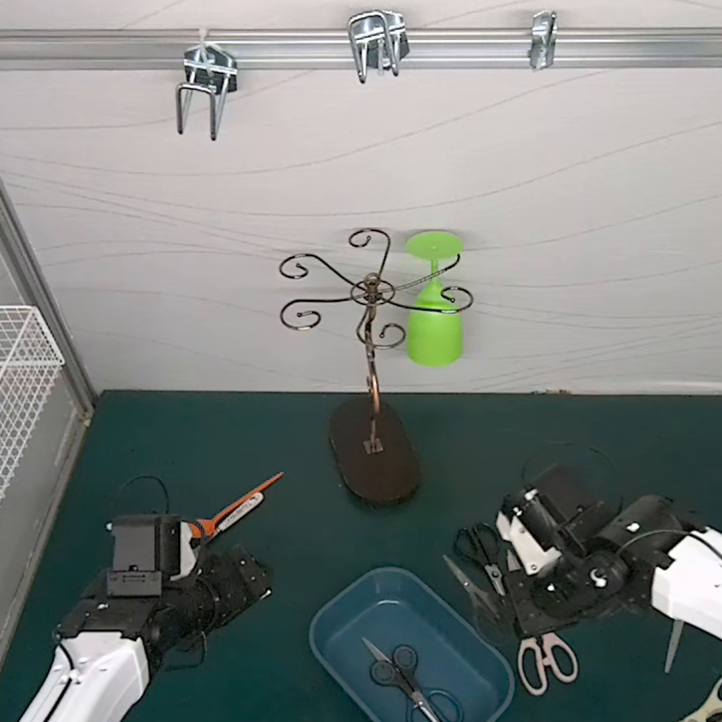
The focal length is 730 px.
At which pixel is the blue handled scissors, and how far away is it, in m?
(433, 717), 0.871 m
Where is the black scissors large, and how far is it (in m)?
(419, 703), 0.883 m
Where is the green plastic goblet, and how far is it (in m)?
(433, 324), 1.007 m
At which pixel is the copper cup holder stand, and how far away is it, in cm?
(374, 446), 114.7 cm
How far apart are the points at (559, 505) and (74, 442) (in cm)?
91.6
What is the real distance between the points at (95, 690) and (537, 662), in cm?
56.8
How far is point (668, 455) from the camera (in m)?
1.153
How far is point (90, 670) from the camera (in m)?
0.546
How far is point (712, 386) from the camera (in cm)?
126.2
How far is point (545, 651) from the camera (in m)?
0.938
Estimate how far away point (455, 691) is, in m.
0.906
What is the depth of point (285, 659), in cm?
86.5
